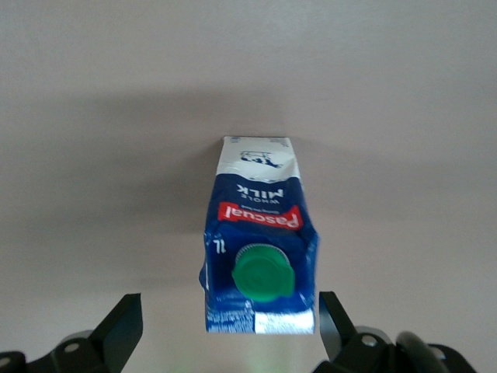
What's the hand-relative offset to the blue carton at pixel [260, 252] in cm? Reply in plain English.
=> For the jaws to reach the blue carton, they need to travel 1.7 centimeters to the right, 2.1 centimeters up and 1.2 centimeters forward.
